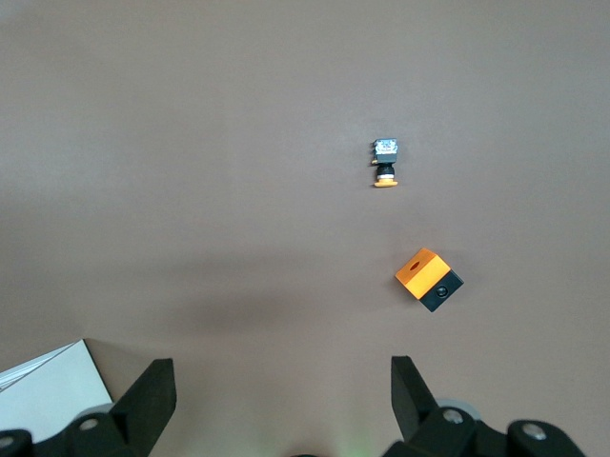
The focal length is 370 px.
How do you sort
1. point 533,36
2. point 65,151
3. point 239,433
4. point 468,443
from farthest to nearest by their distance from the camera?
point 239,433
point 65,151
point 533,36
point 468,443

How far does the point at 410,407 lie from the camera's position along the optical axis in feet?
0.400

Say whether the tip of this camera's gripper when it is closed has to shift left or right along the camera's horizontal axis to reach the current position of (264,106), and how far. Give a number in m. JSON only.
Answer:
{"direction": "left", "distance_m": 0.062}

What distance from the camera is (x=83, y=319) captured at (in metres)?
0.682

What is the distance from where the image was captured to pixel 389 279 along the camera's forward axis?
661 millimetres

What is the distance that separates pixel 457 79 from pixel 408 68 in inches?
3.38

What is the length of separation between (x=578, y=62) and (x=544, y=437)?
72.7cm

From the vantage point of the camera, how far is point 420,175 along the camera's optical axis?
637 mm

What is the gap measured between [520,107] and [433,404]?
655 millimetres

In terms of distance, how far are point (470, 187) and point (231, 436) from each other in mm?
642

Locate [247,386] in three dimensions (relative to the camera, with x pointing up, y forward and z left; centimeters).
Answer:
(-29.4, 69.2, 11.3)

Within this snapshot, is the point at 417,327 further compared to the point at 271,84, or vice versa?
the point at 417,327

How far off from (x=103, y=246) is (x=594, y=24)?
91.8cm

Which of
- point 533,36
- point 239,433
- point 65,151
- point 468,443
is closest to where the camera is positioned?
point 468,443

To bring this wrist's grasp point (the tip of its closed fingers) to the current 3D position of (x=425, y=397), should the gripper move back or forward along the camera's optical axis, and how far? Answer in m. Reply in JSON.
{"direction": "back", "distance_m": 0.047}

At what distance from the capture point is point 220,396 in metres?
0.695

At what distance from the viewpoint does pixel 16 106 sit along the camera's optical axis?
25.10 inches

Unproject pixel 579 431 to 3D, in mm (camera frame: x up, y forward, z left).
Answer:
(-380, 689, -512)

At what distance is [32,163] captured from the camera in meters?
0.649

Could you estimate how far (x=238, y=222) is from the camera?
0.654 meters

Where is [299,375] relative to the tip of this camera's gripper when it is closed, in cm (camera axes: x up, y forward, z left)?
(-21.3, 52.3, 0.3)

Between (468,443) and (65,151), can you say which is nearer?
(468,443)

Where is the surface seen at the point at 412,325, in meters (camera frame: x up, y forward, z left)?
(-0.174, 0.670, -0.191)

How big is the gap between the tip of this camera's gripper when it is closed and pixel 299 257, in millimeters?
496

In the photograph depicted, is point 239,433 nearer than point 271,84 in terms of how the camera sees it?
No

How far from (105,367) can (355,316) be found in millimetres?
481

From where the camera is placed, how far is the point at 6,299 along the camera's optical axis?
68.1 centimetres
